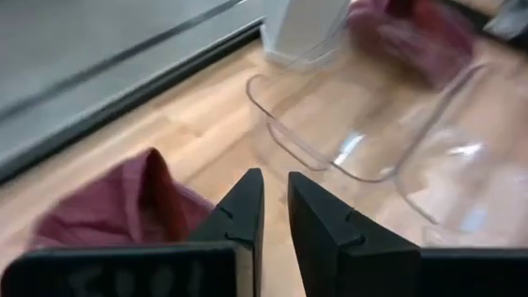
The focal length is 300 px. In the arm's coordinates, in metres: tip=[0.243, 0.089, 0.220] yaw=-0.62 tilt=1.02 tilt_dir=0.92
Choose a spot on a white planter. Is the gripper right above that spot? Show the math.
White planter: pixel (306, 10)
Spot straight below the gripper: below the image
Offset right in the image ≈ 0.071 m
Offset up in the image ≈ 0.328 m
Image right, in the arm's axes = (cos(yaw), sin(yaw)) = (cos(-0.62), sin(-0.62)) = (0.814, -0.581)
Image up, in the arm's axes = (-sin(yaw), cos(yaw)) = (0.581, 0.814)
Move = offset right × image right + offset up × image up = 0.071 × (0.814, -0.581) + 0.328 × (0.581, 0.814) = (0.248, 0.226) m
Target = tip + move = (0.243, 0.089) + (0.248, 0.226) = (0.491, 0.315) m
Distance to move = √(0.248² + 0.226²) = 0.336 m
Lined up (within 0.02 m)? 0.336 ≥ 0.02, so no
